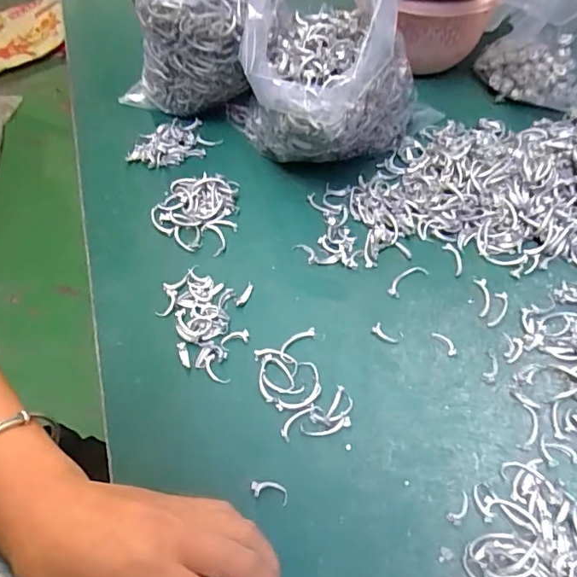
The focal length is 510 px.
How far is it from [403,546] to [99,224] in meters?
0.324

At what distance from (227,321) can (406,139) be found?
23.7cm

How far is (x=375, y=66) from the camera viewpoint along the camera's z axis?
0.357 metres

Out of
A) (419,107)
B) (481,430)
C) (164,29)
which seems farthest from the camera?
(419,107)

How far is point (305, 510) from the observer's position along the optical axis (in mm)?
302

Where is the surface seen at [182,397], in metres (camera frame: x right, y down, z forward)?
(-0.072, 0.073, 0.338)

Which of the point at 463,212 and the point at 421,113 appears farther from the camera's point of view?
the point at 421,113

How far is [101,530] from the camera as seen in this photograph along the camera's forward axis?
23.0 centimetres

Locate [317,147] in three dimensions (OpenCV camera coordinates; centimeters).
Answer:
(2.2, -10.9, 39.9)

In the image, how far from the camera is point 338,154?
0.427 metres

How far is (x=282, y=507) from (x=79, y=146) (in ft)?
1.207

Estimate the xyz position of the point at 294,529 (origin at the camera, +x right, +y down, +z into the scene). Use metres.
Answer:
(0.002, 0.139, 0.297)

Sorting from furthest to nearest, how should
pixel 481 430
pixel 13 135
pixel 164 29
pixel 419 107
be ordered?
pixel 13 135
pixel 419 107
pixel 164 29
pixel 481 430

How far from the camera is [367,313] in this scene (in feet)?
1.221

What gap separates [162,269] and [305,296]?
112 mm

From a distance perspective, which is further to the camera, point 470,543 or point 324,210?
point 324,210

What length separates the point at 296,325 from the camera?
36.5 cm

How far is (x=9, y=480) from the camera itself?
250 mm

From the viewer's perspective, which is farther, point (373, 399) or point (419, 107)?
point (419, 107)

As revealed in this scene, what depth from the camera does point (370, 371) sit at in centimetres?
34.9

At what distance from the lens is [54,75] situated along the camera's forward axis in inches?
61.34

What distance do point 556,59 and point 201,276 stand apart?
387mm

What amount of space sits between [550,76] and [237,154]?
0.288m
